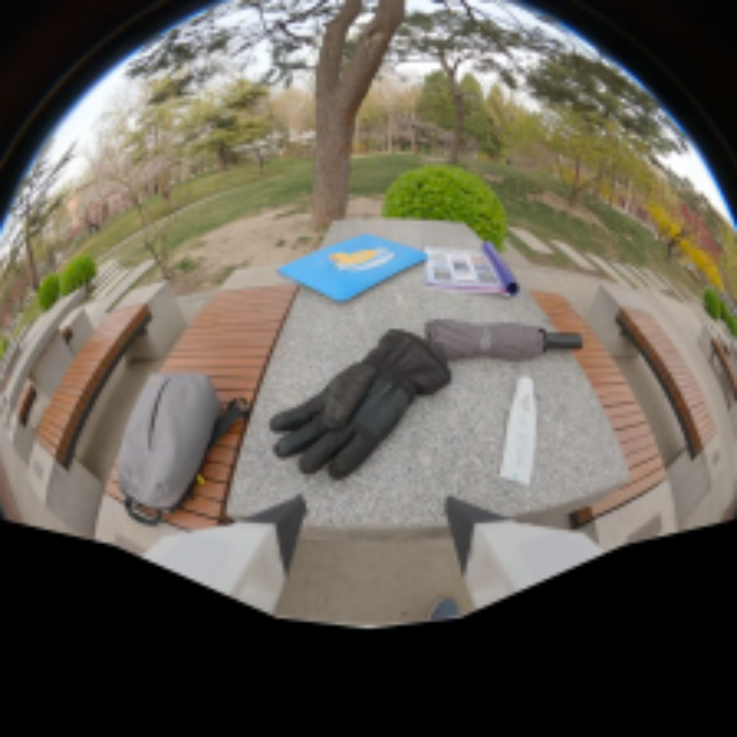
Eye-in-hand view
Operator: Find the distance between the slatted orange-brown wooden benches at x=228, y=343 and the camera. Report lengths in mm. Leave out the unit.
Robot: 1065
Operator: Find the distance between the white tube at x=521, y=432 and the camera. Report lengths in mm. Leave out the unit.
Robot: 339
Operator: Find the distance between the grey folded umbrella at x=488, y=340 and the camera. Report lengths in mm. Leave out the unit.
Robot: 443
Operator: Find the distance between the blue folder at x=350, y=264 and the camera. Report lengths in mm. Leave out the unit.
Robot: 673
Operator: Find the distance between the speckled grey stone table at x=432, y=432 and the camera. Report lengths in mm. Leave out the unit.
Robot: 358
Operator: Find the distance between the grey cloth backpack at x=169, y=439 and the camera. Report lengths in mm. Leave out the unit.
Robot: 595
